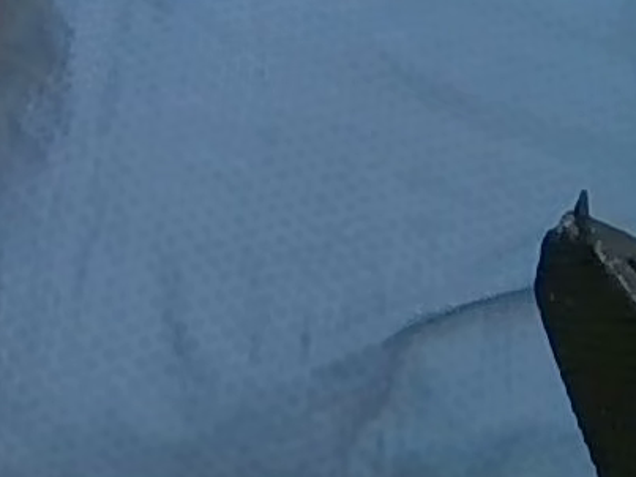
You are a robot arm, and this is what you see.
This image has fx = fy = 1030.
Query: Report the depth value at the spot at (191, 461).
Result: 376 millimetres
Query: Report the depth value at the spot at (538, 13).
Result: 515 millimetres
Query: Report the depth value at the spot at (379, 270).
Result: 411 millimetres
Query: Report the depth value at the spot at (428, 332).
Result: 408 millimetres
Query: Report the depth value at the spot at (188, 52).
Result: 430 millimetres
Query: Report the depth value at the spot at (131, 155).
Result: 397 millimetres
